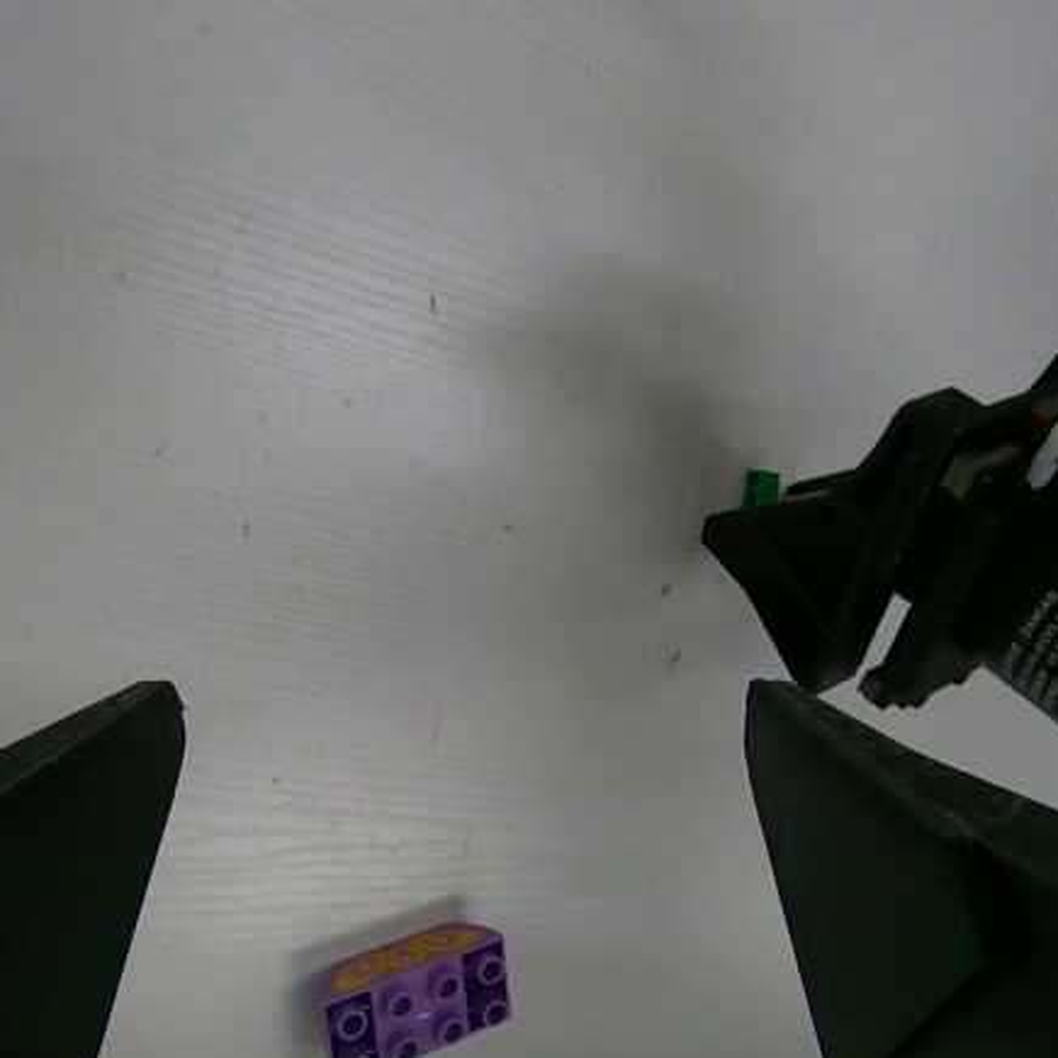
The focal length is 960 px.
### What gripper opening do I need for the purple lego? I need it in m.
That'd be about 0.036 meters.

### Measure longest side of the purple lego. I need it in m.
About 0.060 meters, I think.

